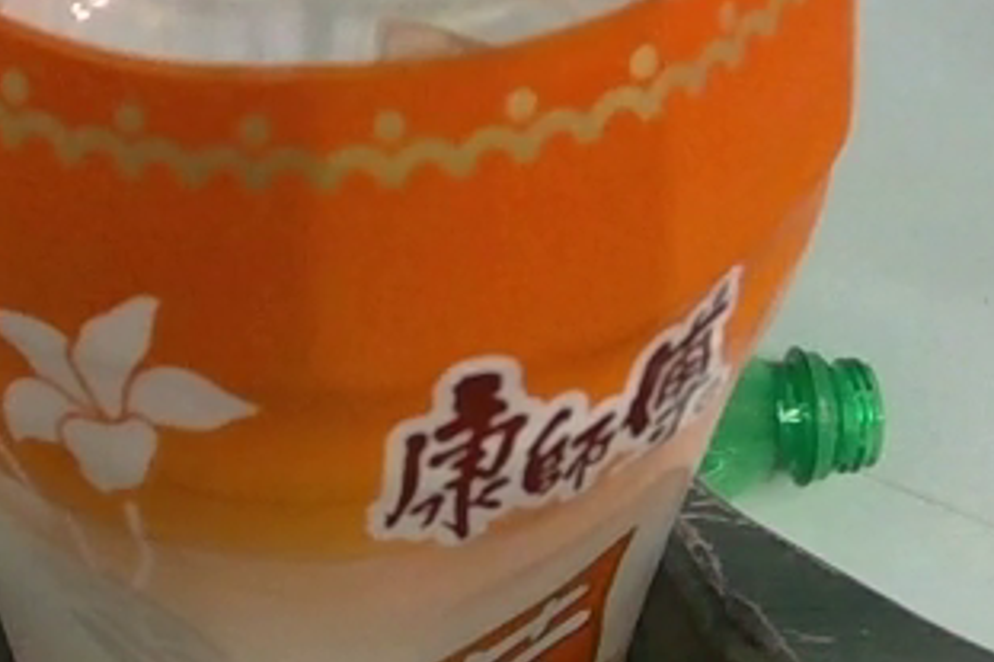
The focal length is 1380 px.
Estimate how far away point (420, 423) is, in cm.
6.5
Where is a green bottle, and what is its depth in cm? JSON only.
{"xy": [803, 407], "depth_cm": 31.5}
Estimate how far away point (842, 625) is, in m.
0.087
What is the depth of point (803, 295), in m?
0.352
